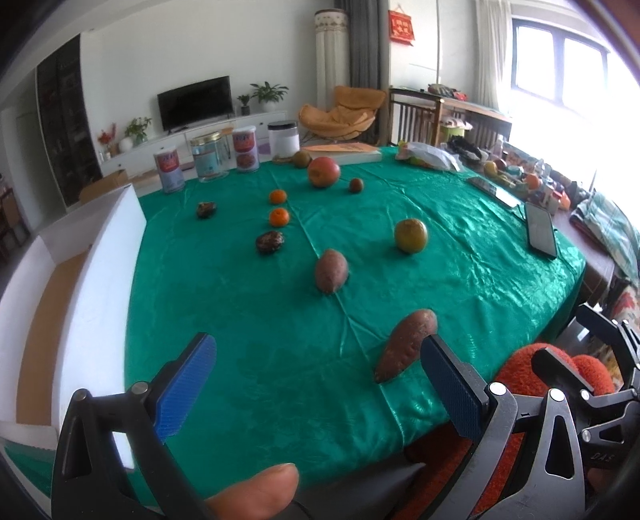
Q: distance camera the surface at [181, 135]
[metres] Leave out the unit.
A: 2.169
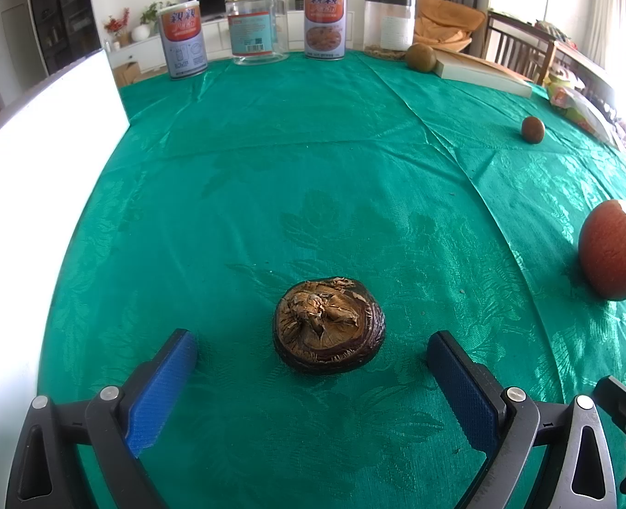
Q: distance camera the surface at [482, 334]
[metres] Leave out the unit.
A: 0.113
